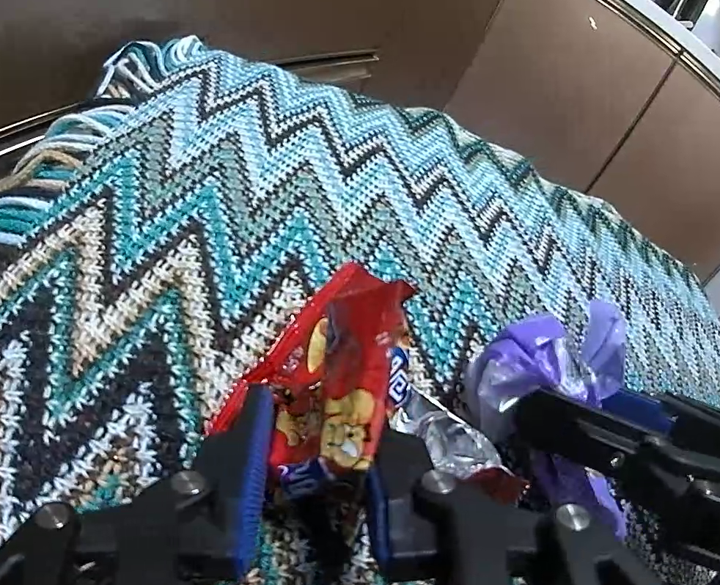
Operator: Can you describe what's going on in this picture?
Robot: Dark gripper jaws are around a crumpled red wrapper, with a purple plastic piece nearby, over a zigzag-patterned knitted cloth in front of brown panels.
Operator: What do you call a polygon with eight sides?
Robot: An octagon
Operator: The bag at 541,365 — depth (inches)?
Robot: 5.5 in
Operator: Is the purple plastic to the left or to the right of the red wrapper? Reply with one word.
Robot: Right
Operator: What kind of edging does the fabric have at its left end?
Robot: It has a fringe of looped yarn strands in teal, white, tan and dark colors.
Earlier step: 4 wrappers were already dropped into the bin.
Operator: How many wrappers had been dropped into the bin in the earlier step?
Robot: 4 wrappers
